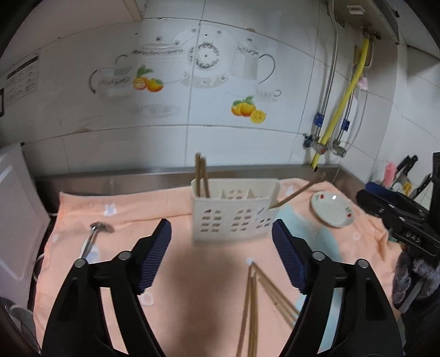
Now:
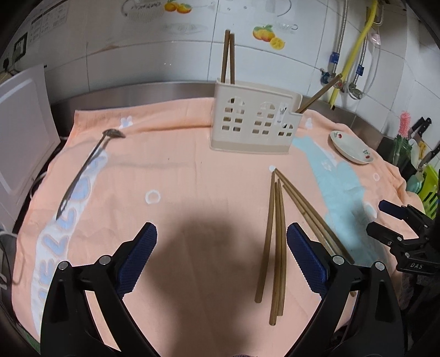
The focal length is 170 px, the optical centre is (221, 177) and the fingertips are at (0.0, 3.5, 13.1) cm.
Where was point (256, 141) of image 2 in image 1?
[235, 236]
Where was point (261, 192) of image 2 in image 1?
[239, 289]
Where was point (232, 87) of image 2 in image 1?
[207, 201]
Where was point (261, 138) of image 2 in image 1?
[239, 233]
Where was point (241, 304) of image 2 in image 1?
out of view
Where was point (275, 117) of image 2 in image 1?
[252, 217]
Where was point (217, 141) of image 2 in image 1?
[198, 239]
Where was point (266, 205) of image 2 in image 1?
[242, 301]
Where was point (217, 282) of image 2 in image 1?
out of view
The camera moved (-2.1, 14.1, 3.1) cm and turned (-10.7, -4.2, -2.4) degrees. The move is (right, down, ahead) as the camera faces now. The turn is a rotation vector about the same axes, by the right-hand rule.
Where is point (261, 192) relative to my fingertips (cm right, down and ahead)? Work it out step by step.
In image 1: (239, 289)
Lens distortion: too large to triangulate
Estimated depth ≈ 28.1 cm
Right of the camera ≈ 6.8 cm
Down from the camera ≈ 2.6 cm
Offset = (right, down, depth) − fingertips = (6.8, 2.6, 28.1) − (0.0, 3.5, 13.1) = (6.8, -0.9, 15.0) cm
Between the fingers? no
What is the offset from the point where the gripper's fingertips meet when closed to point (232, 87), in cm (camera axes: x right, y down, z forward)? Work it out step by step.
In image 1: (207, 201)
Lens distortion: too large to triangulate
Estimated depth ≈ 26.3 cm
Right of the camera ≈ 1.8 cm
Down from the camera ≈ -15.5 cm
Offset = (right, down, depth) − fingertips = (1.8, -15.5, 26.3) − (0.0, 3.5, 13.1) = (1.8, -19.0, 13.2) cm
Between the fingers? no
